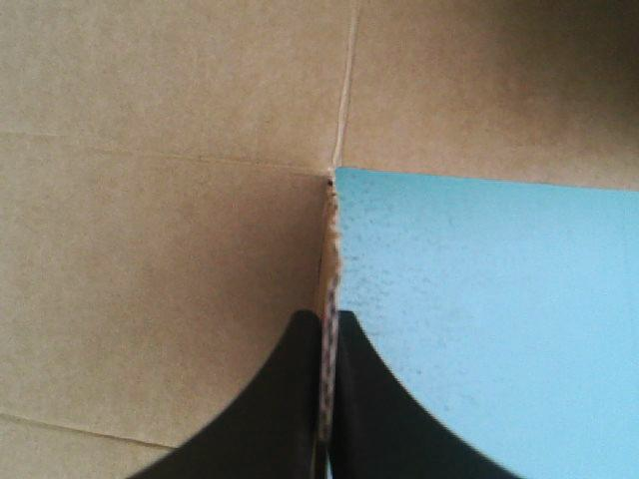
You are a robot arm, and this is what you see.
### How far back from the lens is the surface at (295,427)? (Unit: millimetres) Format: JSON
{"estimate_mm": 72}

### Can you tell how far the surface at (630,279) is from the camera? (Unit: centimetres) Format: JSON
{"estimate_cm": 40.9}

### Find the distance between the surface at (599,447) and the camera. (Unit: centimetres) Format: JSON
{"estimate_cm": 38.5}

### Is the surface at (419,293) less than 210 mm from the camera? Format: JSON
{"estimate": false}

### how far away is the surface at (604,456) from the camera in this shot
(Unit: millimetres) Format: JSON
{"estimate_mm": 386}

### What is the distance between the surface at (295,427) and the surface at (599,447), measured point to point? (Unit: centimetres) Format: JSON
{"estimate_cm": 41.1}

